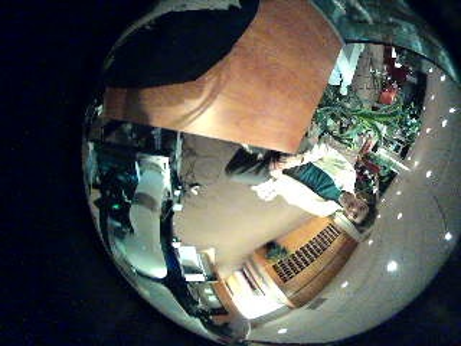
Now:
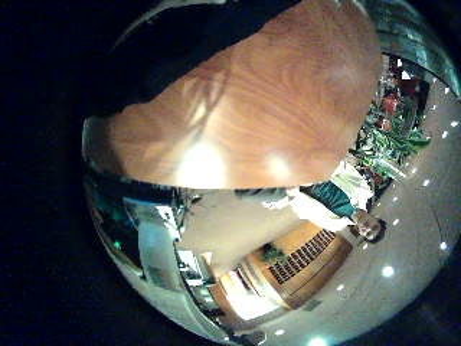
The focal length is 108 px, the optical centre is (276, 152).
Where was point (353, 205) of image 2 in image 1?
[338, 187]
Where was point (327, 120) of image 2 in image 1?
[264, 94]
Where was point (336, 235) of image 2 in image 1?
[340, 232]
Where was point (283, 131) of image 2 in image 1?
[227, 101]
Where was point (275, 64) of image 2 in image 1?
[217, 69]
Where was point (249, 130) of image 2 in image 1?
[208, 100]
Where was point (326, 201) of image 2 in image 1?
[311, 183]
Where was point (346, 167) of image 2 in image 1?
[328, 151]
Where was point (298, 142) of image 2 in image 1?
[241, 108]
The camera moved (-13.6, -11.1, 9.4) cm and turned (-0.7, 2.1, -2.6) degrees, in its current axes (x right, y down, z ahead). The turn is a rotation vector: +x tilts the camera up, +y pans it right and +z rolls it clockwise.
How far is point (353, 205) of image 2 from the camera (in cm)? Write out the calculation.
Match in image 1: (338, 187)
Lens distortion: too large to triangulate
Depth by eye ~ 61.2 cm
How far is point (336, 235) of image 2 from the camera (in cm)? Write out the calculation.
Match in image 1: (340, 232)
Lens distortion: too large to triangulate
Depth by eye ~ 409.7 cm
